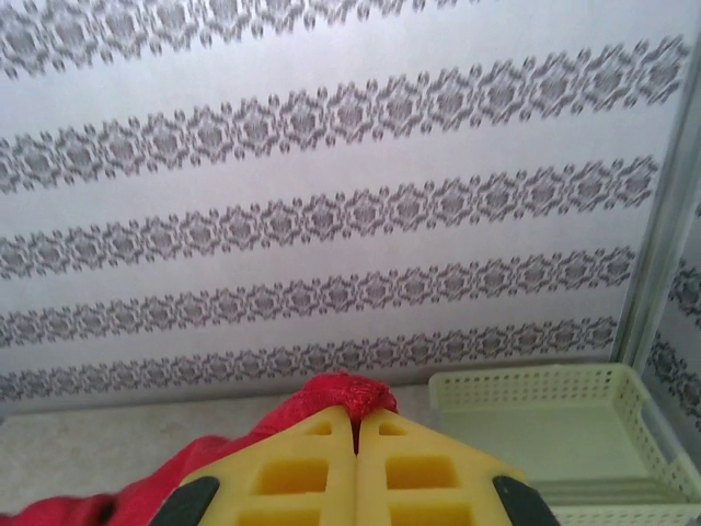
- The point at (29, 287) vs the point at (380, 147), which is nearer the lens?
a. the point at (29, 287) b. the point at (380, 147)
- b.
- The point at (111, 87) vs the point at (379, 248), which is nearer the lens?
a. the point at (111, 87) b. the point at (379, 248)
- a.
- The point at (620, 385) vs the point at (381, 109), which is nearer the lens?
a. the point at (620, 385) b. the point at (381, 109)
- b.
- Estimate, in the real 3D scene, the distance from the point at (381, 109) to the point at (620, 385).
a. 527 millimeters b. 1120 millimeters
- a.
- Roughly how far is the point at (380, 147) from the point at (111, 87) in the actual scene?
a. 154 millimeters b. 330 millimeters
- b.
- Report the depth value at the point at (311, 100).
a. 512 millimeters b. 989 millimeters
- a.
